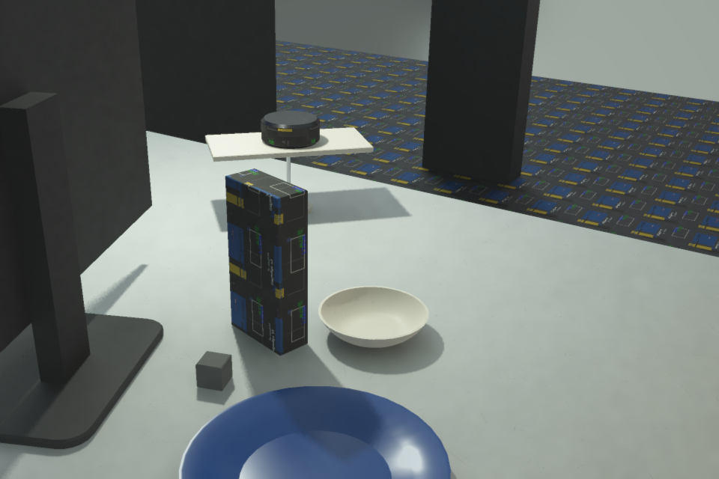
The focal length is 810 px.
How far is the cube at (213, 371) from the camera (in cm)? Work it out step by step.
True span ≈ 3.5 cm
Edge pixels: (211, 388), (216, 353)
Span in the image = sqrt((216 - 211)^2 + (388 - 353)^2) = 35 px
Distance from the camera = focal length * true span / span in the image = 810 * 3.5 / 35 = 81.0 cm
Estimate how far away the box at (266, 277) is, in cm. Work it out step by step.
True span ≈ 18.4 cm
Edge pixels: (266, 174), (266, 346)
Span in the image = 346 - 174 = 172 px
Distance from the camera = focal length * true span / span in the image = 810 * 18.4 / 172 = 86.7 cm
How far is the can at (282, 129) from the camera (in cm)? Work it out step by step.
True span ≈ 8.2 cm
Edge pixels: (261, 129), (319, 129)
Span in the image = 319 - 261 = 58 px
Distance from the camera = focal length * true span / span in the image = 810 * 8.2 / 58 = 114.5 cm
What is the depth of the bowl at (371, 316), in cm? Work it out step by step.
True span ≈ 11.8 cm
Edge pixels: (320, 316), (428, 316)
Span in the image = 428 - 320 = 108 px
Distance from the camera = focal length * true span / span in the image = 810 * 11.8 / 108 = 88.5 cm
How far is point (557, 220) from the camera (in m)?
2.85
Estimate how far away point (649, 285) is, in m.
1.03
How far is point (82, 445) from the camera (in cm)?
71.1
